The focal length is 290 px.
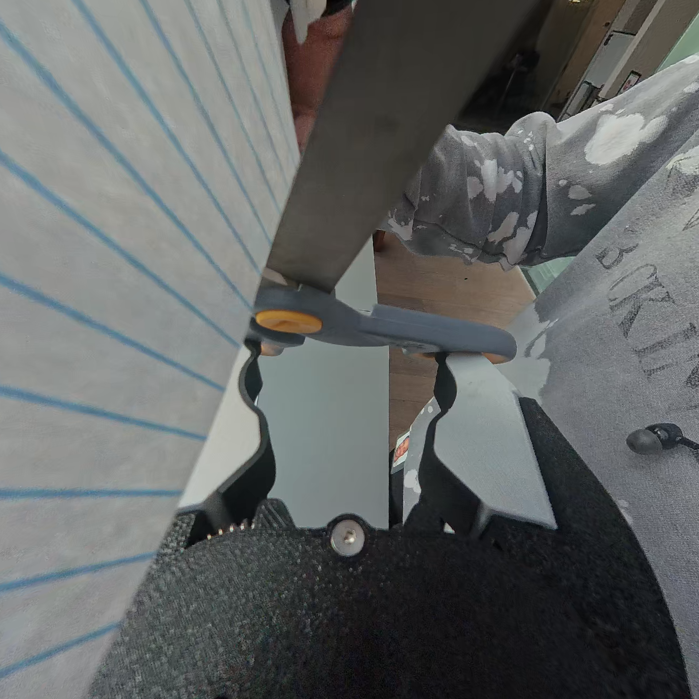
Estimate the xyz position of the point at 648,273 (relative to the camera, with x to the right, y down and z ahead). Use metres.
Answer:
(0.194, -0.050, 0.191)

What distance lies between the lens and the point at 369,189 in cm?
6.0

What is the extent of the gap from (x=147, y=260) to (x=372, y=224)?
0.048m

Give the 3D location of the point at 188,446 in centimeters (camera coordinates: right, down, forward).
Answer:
(-2.6, 1.5, 4.7)

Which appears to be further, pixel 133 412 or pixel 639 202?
pixel 639 202

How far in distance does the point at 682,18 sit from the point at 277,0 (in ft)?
20.425

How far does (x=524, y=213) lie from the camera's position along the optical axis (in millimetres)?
299

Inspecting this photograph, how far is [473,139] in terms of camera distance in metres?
0.284

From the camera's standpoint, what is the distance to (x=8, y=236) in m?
0.019

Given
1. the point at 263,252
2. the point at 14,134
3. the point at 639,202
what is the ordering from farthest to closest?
the point at 639,202, the point at 263,252, the point at 14,134

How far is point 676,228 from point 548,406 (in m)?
0.135

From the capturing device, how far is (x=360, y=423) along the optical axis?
1.925 ft

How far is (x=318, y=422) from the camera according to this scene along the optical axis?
573 millimetres

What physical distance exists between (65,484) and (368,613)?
0.043m

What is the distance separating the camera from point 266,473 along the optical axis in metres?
0.073

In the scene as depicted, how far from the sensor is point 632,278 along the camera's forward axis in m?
0.201

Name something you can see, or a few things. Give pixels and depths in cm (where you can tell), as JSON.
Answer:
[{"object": "steel blade", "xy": [359, 150], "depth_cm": 5.2}, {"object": "lined paper", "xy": [113, 264]}]

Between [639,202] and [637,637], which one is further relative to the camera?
[639,202]
